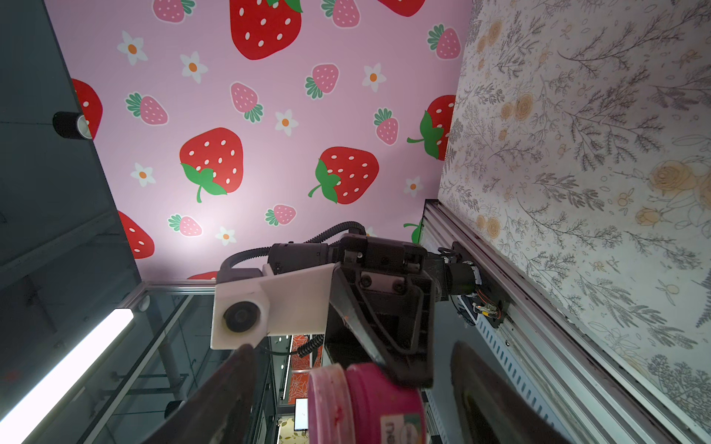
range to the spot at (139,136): 66.0 cm
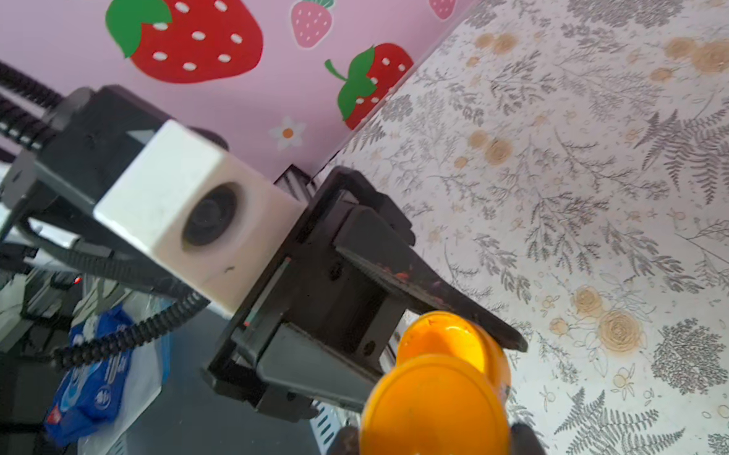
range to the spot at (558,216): 45.6 cm
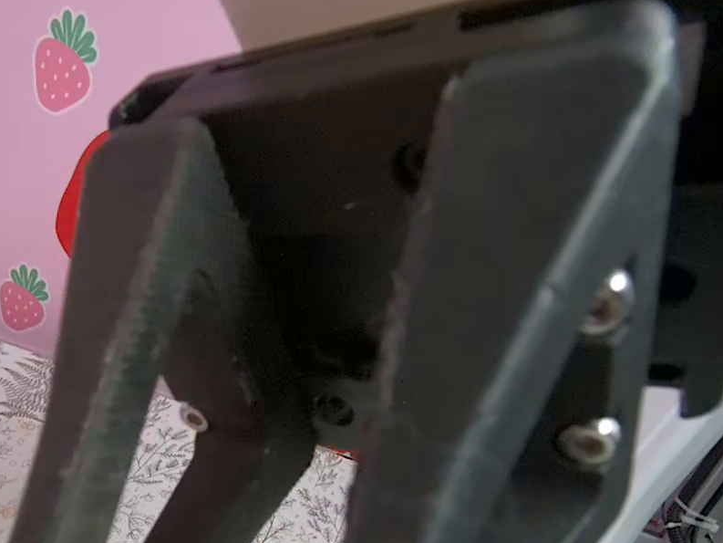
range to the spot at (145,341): 7.6 cm
